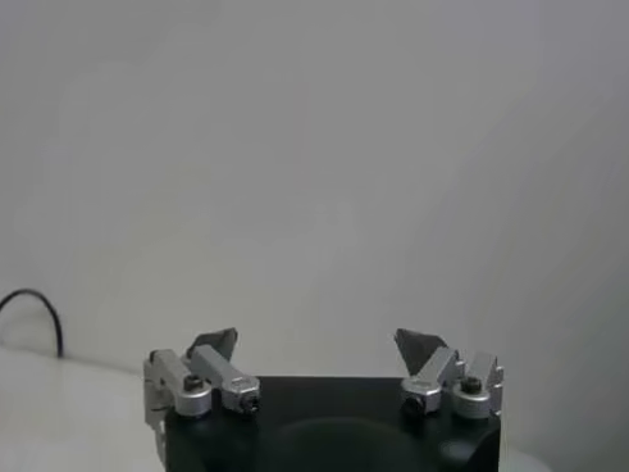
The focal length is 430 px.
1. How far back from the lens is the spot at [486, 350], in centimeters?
about 46.5 centimeters
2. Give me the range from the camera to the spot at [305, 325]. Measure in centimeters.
about 49.4 centimeters
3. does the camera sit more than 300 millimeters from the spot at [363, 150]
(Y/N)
Y
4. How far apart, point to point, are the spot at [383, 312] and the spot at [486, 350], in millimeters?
about 116 millimeters
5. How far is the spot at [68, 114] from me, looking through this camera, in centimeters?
about 51.8 centimeters
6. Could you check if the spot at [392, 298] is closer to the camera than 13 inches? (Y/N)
N
